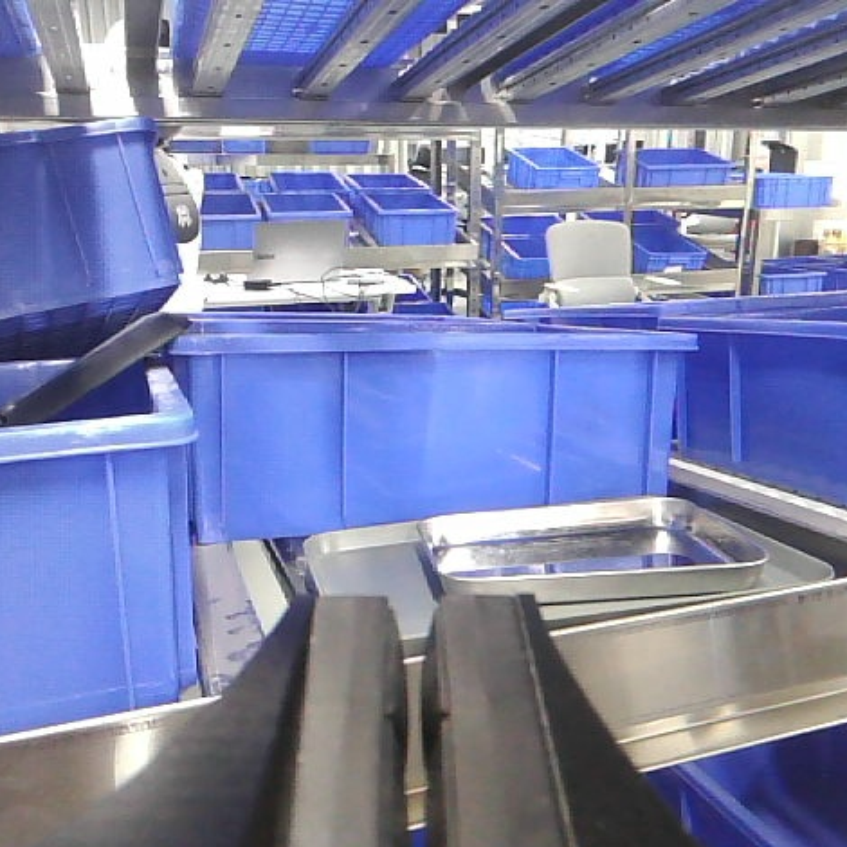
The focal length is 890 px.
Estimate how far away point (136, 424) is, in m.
0.456
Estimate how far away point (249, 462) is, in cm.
75.7
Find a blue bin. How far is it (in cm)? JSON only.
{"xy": [15, 586], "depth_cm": 45.3}
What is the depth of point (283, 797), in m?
0.080
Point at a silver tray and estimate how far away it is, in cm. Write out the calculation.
Pixel: (617, 548)
Opposite edges: (426, 560), (754, 541)
Apparent size = √((754 - 426)² + (560 - 541)²) = 329 px
Physical size ≈ 25.0 cm
Distance from the camera = focal length · physical size / apparent size = 890 · 25.0 / 329 = 67.6 cm
